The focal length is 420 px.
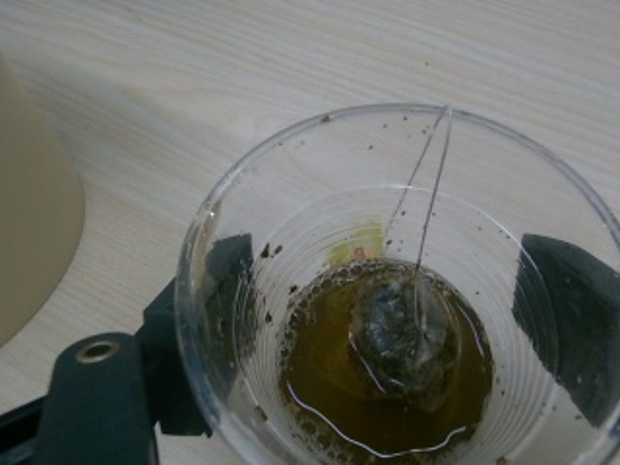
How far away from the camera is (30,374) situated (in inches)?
6.07

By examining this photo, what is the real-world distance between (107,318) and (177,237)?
0.04 m

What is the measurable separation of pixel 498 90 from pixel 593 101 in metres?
0.05

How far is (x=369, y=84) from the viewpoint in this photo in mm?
228

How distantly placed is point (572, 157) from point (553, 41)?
9.7 cm

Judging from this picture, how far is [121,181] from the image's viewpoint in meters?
0.20

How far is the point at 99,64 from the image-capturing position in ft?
0.79

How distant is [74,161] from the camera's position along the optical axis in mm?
204

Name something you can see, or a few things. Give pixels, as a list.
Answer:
- soaked tea bag (402, 336)

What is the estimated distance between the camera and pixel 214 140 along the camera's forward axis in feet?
0.69

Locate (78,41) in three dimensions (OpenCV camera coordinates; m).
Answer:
(-0.131, -0.108, 0.250)

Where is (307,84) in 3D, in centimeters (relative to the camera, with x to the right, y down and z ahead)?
(-0.1, -8.0, 22.9)

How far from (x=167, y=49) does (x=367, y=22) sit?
0.12m

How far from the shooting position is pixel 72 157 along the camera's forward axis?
205 millimetres

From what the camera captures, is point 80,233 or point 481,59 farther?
point 481,59

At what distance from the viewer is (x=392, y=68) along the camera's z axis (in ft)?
0.77

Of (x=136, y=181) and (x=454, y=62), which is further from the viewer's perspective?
(x=454, y=62)
